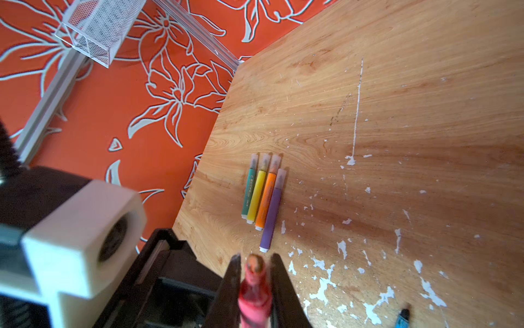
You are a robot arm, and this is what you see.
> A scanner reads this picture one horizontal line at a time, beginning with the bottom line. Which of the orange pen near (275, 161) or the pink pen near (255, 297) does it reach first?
the pink pen
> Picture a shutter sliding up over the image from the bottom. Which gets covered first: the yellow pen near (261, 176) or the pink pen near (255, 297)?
the pink pen
